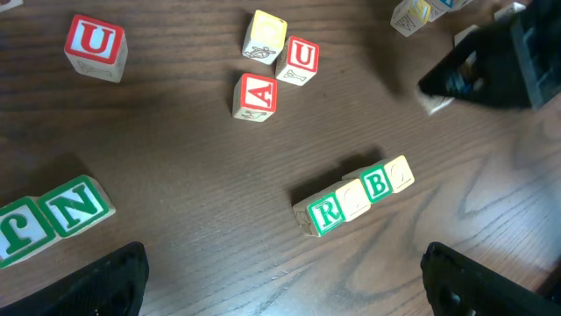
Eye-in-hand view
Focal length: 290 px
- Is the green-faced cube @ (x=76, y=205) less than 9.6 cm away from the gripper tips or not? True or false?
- False
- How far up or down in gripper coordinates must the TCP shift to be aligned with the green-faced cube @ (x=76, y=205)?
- 3.0 cm down
